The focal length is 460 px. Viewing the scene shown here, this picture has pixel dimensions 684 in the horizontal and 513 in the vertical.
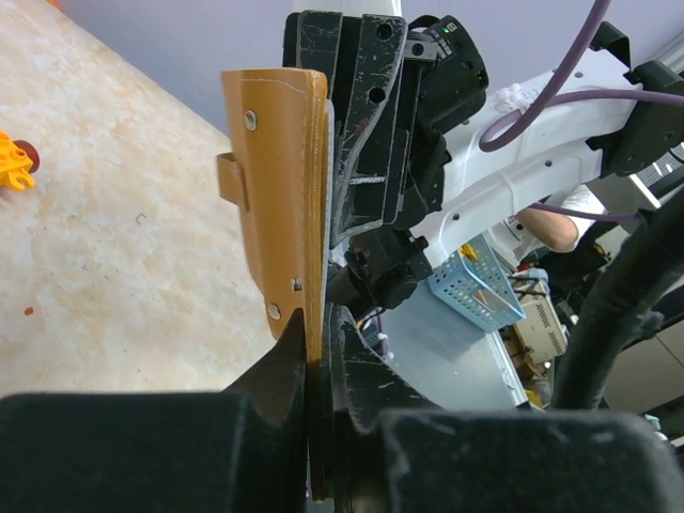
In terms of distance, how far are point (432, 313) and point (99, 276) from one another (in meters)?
0.593

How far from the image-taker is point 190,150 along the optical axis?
57.6 centimetres

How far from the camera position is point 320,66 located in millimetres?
217

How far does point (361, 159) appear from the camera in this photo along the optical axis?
0.237 m

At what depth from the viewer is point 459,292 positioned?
2.888 feet

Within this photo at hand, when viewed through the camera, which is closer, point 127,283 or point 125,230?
point 127,283

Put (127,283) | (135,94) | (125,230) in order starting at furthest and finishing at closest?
1. (135,94)
2. (125,230)
3. (127,283)

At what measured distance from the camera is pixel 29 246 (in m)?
0.326

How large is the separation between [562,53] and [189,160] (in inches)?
22.86

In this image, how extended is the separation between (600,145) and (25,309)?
49.3 cm

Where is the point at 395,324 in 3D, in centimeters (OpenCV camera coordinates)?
(7.9, 10.1, 69.3)

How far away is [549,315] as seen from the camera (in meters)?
3.180

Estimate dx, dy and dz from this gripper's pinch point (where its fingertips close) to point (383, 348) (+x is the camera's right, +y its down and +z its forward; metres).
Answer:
(0.060, 0.103, 0.464)

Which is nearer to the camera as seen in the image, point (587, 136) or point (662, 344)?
point (587, 136)

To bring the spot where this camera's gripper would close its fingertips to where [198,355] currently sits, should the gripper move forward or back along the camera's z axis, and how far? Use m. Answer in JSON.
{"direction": "forward", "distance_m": 0.234}

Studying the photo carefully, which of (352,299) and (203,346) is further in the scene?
(352,299)

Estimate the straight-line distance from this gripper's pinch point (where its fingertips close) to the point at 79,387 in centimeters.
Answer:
22.8

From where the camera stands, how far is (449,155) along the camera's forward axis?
1.210 ft

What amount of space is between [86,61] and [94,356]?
387mm

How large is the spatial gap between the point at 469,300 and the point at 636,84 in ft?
1.833

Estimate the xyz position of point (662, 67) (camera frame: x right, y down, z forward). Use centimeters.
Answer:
(25.8, -15.3, 38.0)

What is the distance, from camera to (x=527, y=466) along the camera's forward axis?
0.031 meters

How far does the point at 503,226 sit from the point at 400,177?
135.3 centimetres

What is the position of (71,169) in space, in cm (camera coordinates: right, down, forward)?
(-24.4, -7.8, 40.2)

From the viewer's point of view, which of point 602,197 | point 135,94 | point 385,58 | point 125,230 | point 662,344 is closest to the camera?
point 385,58

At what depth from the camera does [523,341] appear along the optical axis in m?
3.239

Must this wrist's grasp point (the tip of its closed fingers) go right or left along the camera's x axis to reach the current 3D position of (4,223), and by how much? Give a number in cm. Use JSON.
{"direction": "left", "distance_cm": 23.8}
